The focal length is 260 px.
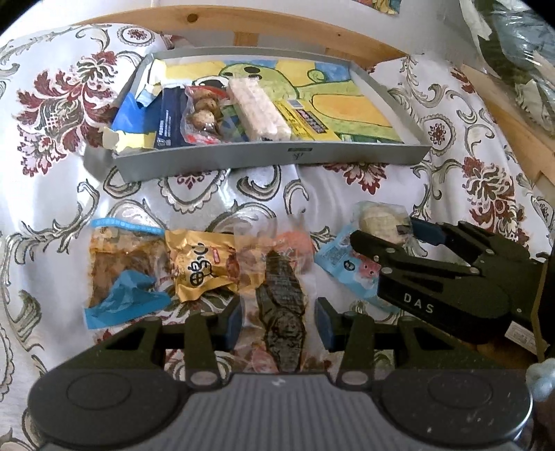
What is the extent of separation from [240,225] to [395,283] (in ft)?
0.429

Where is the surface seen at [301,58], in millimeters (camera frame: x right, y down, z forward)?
(37, -308, 354)

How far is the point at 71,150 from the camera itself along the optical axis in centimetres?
17.7

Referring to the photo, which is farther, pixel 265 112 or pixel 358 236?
pixel 265 112

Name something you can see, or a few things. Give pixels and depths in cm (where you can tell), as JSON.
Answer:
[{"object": "grey tray", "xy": [271, 160], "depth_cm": 22.9}, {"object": "dark seaweed pack", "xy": [282, 301]}, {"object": "cloth", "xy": [52, 194]}]

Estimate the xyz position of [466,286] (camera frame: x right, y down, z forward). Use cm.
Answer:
(10.7, 2.6, 11.8)

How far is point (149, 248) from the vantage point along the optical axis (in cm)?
18.5

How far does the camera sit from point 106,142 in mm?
165

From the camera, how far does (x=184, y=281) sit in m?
0.181

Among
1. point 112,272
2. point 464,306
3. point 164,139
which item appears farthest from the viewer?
point 164,139

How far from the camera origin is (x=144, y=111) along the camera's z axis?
0.237 m

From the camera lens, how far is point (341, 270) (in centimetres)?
21.8

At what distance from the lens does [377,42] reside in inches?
15.45

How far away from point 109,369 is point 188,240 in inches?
5.94

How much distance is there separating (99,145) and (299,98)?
0.842 feet

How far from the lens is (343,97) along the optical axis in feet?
1.122

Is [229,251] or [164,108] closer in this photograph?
[229,251]

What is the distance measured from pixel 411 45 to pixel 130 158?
26.81 inches
